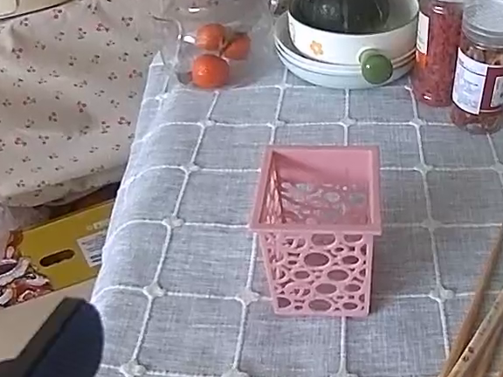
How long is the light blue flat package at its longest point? I don't see the light blue flat package anywhere in the frame.
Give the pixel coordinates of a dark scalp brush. No dark scalp brush in view, so I can't say.
